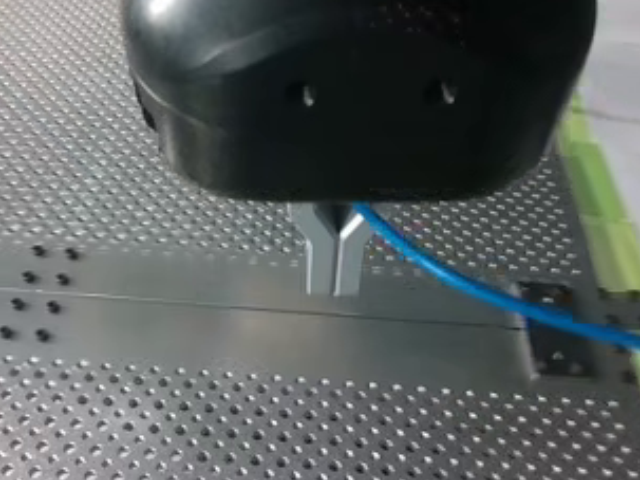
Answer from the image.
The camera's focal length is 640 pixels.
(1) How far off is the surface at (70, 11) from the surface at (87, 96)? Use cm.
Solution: 18.6
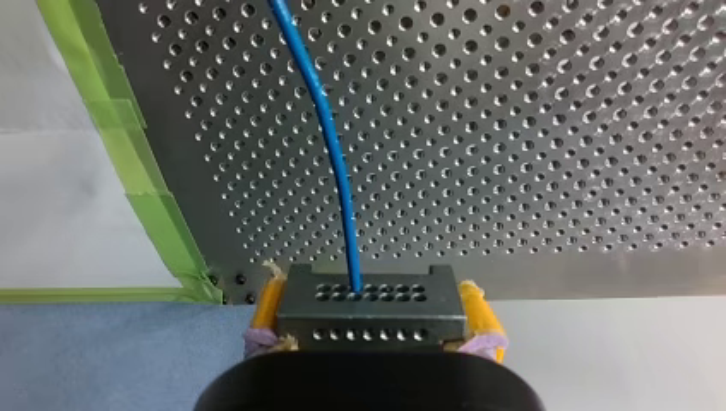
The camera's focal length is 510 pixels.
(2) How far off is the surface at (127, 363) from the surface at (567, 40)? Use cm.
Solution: 62.2
